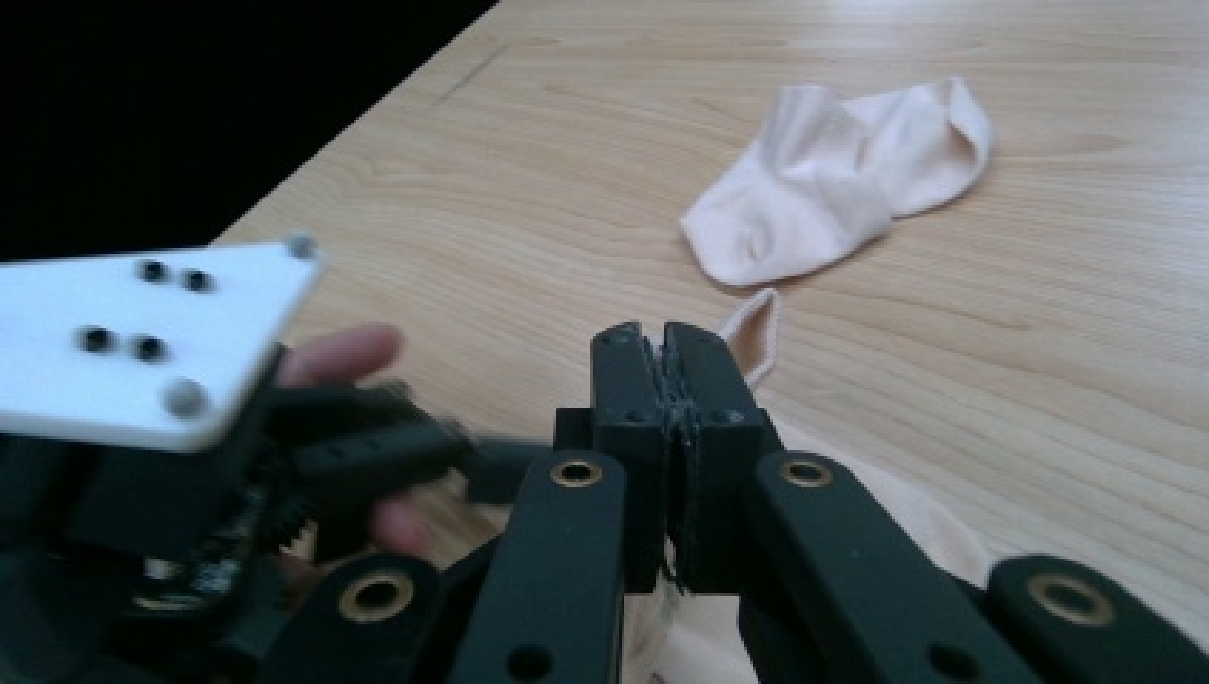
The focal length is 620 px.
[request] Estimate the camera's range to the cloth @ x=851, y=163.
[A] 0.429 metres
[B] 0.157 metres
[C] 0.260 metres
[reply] [C] 0.260 metres
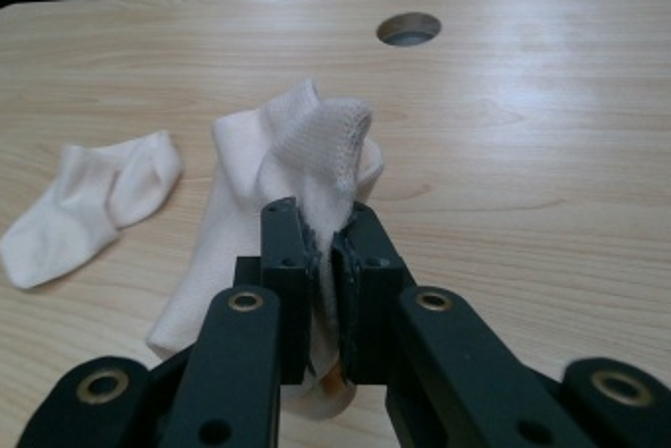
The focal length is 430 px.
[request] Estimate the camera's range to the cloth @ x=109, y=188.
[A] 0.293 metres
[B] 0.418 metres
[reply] [A] 0.293 metres
